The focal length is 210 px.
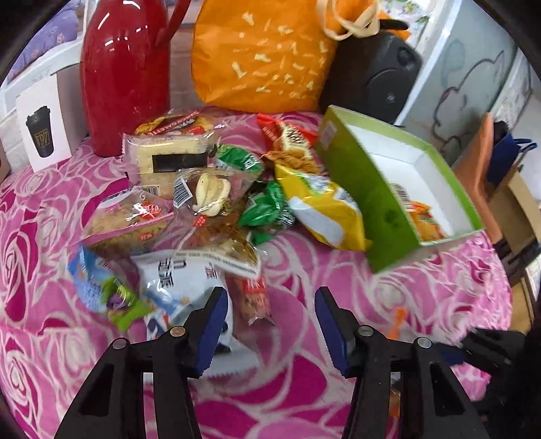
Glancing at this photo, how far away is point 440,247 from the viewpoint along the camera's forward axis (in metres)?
0.173

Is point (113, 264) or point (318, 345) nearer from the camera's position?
point (113, 264)

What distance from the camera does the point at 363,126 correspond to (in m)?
0.256

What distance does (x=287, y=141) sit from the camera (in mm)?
201

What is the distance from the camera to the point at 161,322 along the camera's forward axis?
96 mm

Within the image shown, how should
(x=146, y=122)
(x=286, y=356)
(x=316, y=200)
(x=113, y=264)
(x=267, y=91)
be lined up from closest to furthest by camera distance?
1. (x=113, y=264)
2. (x=286, y=356)
3. (x=316, y=200)
4. (x=146, y=122)
5. (x=267, y=91)

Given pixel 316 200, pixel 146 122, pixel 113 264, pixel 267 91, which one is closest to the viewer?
pixel 113 264

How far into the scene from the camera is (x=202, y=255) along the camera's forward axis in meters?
0.126

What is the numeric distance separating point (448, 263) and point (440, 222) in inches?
3.73

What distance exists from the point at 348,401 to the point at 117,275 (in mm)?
182

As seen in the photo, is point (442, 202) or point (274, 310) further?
point (442, 202)

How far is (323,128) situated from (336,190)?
134mm

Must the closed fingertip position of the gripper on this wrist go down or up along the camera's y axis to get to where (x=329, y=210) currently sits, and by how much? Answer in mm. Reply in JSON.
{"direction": "up", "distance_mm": 54}

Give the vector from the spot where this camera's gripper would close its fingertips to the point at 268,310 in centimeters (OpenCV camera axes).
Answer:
(-0.2, 1.5, 0.3)

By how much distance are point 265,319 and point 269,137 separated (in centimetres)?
19.2

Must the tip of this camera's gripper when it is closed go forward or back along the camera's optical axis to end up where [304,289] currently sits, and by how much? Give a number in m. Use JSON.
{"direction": "forward", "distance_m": 0.031}

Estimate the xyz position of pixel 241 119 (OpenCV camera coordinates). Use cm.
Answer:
(-4.5, -17.4, 27.4)

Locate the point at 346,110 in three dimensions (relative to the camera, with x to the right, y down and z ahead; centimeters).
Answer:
(9.9, -16.7, 22.8)

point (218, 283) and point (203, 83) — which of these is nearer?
point (218, 283)

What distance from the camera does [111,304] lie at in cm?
8.7

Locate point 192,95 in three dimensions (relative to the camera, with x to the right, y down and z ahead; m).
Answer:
(-0.137, -0.244, 0.282)

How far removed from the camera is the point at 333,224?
15.7 centimetres

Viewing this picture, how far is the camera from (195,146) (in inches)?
5.70

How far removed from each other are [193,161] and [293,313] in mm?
141

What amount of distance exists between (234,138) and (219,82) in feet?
0.267

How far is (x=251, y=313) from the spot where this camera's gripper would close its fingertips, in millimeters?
20

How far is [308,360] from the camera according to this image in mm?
130
